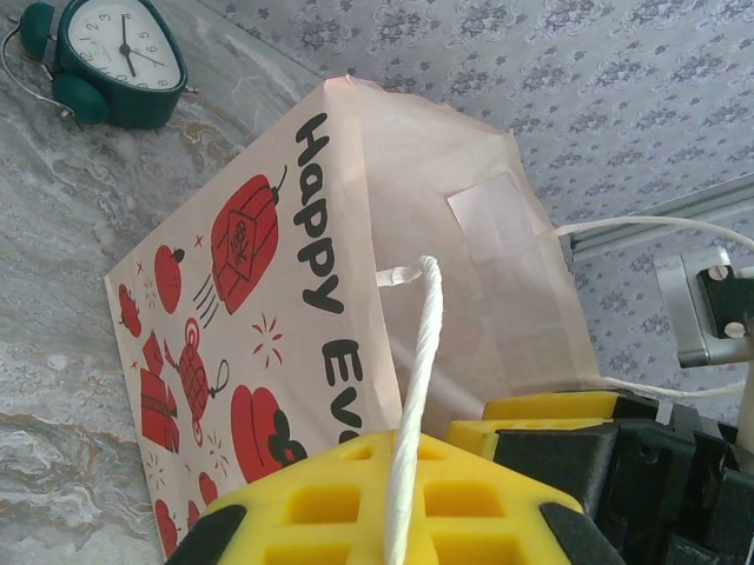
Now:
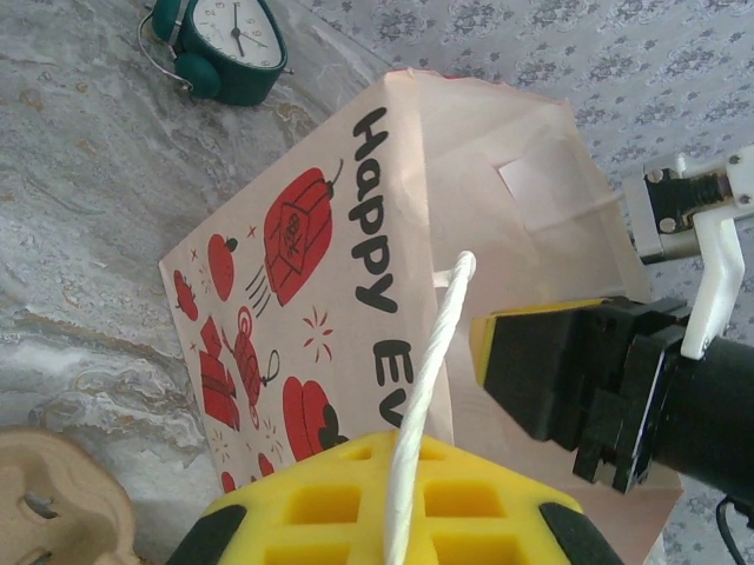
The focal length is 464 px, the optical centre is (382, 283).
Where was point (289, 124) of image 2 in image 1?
[199, 146]
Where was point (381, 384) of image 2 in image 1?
moved
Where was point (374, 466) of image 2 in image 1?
on the gripper
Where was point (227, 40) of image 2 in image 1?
[115, 58]
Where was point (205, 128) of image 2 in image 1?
[96, 157]
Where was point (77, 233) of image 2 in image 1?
out of view
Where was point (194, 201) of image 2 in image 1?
[85, 242]
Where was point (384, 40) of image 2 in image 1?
[308, 48]
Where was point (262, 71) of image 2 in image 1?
[157, 93]
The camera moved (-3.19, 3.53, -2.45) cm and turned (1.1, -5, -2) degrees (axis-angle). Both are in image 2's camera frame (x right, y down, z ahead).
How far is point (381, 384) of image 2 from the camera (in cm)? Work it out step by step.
Match in image 1: it moved, so can't triangulate
Estimated depth ≈ 15.1 cm
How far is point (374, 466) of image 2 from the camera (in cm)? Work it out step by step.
Match in image 1: it moves with the camera, so can't triangulate
Estimated depth ≈ 7.4 cm
